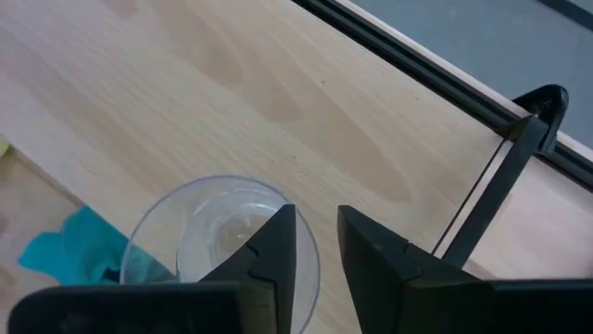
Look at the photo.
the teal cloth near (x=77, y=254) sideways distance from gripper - Left: 20.4 cm
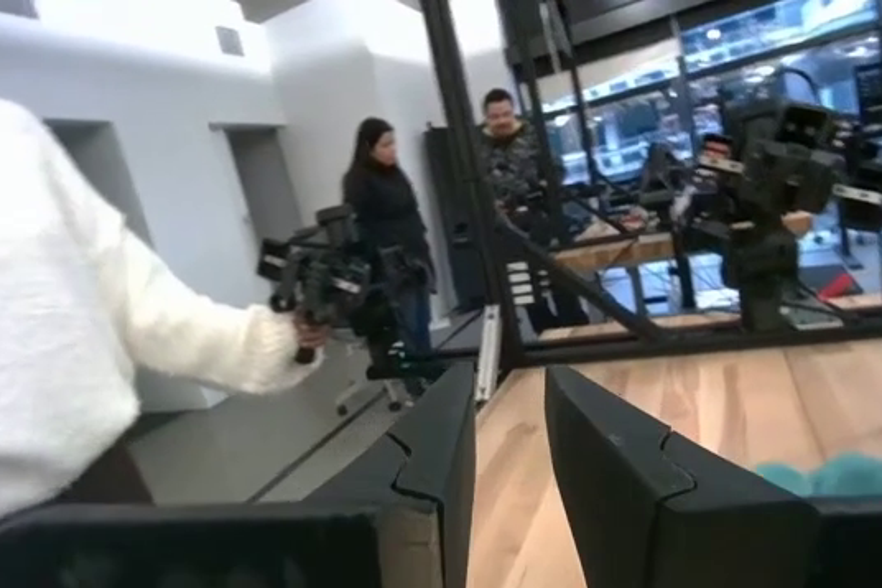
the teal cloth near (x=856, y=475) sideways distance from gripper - Right: 21.6 cm
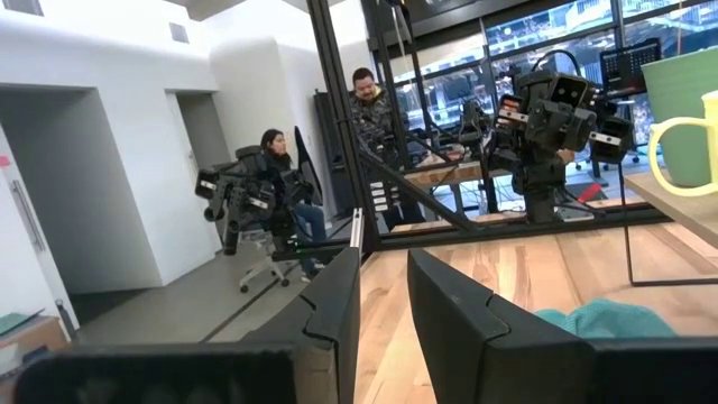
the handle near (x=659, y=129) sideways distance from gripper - Right: 21.2 cm
